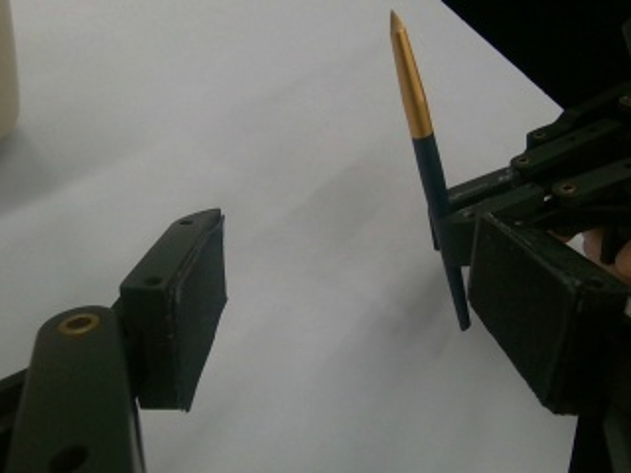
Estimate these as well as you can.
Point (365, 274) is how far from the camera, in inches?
About 9.4 in
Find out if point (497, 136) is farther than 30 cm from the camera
Yes
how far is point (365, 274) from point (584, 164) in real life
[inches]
About 4.5 in
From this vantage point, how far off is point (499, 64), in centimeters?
About 47.6 cm
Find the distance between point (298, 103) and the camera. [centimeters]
About 28.8 cm
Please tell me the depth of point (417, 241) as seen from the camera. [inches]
About 10.7 in
